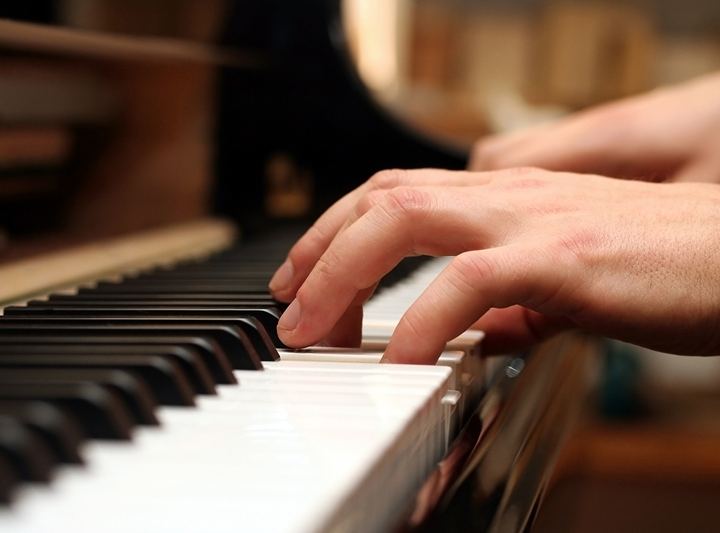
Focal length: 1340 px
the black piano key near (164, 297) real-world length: 8.8 centimetres.
